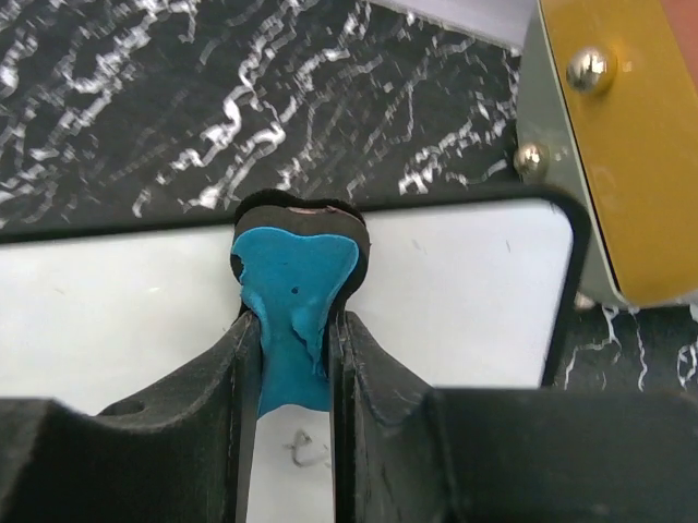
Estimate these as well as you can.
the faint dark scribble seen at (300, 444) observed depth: 8.1 inches
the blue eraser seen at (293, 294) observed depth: 4.9 inches
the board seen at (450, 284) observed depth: 6.2 inches
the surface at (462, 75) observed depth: 16.4 inches
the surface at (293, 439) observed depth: 8.0 inches
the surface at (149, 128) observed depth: 15.6 inches
